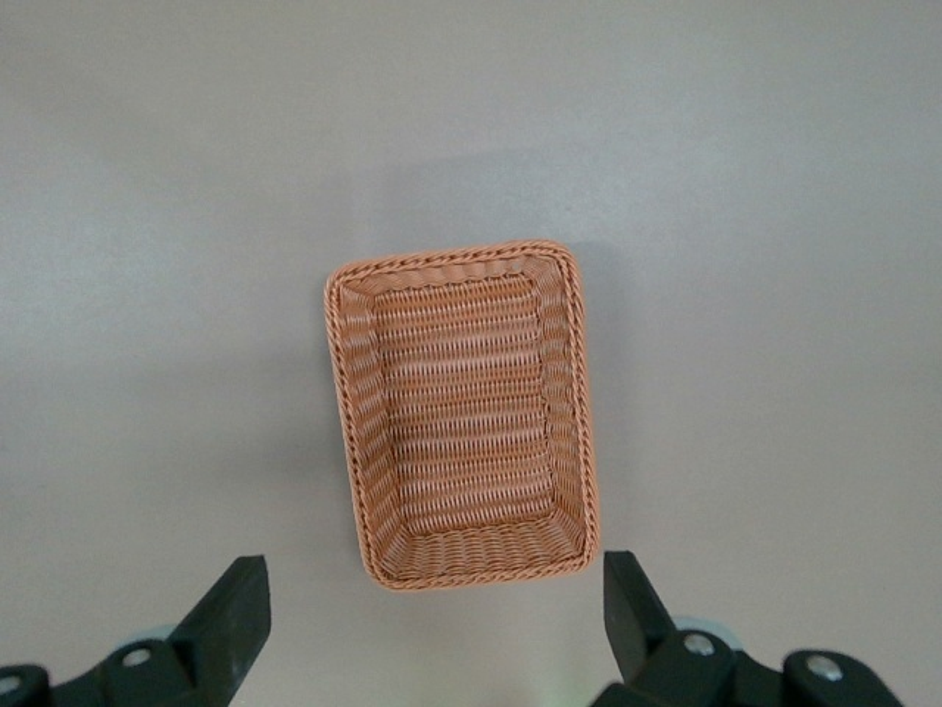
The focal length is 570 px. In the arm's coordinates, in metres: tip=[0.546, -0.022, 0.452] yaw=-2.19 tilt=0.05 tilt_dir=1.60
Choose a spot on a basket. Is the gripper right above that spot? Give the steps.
Basket: pixel (459, 345)
Where the gripper would land: (477, 351)
Error right in the image ≈ -0.017 m
Error up in the image ≈ 0.007 m
Image right, in the arm's axes = (cos(yaw), sin(yaw)) = (cos(-2.19), sin(-2.19)) = (-0.580, -0.814)
Image up, in the arm's axes = (-sin(yaw), cos(yaw)) = (0.814, -0.580)
Move = error right * image right + error up * image up = -0.017 * (-0.580, -0.814) + 0.007 * (0.814, -0.580) = (0.016, 0.010) m
Goal = tip + move = (0.546, -0.022) + (0.016, 0.010) = (0.562, -0.012) m
Length of the move = sqrt(0.016^2 + 0.010^2) = 0.019 m
Lined up (within 0.02 m)? 0.019 < 0.02, so yes
